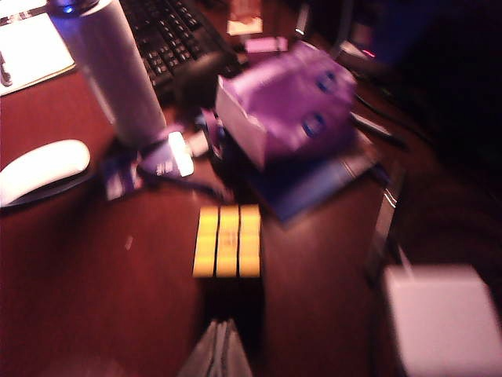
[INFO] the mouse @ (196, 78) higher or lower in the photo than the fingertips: higher
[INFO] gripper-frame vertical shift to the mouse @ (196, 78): down: 41 mm
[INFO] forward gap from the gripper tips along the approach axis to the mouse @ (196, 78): 407 mm
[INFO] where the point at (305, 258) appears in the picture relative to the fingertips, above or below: above
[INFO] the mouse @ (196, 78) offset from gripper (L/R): left: 77 mm
